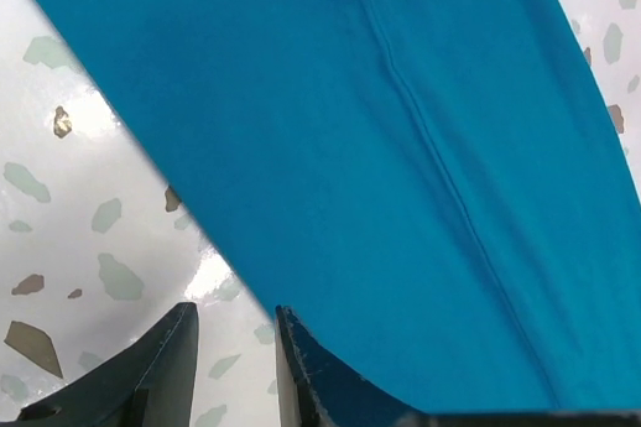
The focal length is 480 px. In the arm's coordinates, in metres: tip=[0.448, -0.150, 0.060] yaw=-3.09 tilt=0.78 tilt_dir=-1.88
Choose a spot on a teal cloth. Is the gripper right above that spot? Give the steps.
Teal cloth: pixel (370, 109)
Going straight down, the gripper lands at: (199, 281)
Offset right in the picture ≈ 0.075 m
Offset up in the picture ≈ 0.071 m
Picture right, in the arm's axes = (cos(yaw), sin(yaw)) = (cos(-3.09), sin(-3.09)) = (-0.999, -0.052)
Picture up, in the arm's axes = (-sin(yaw), cos(yaw)) = (0.052, -0.999)
Move = offset right × picture right + offset up × picture up = 0.075 × (-0.999, -0.052) + 0.071 × (0.052, -0.999) = (-0.071, -0.075) m
Goal = tip + move = (0.448, -0.150) + (-0.071, -0.075) = (0.377, -0.225) m
Length of the move = √((-0.071)² + (-0.075)²) = 0.103 m
Lined up (within 0.02 m)? 0.103 ≥ 0.02, so no
